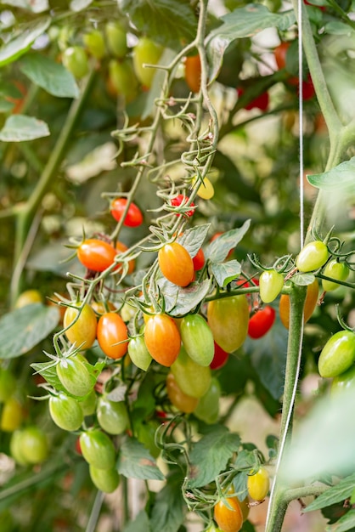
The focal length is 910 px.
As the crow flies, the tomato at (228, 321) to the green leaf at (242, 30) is 22.9 cm.
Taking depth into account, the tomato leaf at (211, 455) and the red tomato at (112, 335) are 12.4 cm apart.
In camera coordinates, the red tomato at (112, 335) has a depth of 62.7 cm.
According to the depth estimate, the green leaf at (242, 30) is 69.9 cm from the camera.
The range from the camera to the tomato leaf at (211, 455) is 67.0 cm.
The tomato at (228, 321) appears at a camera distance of 63.6 cm.
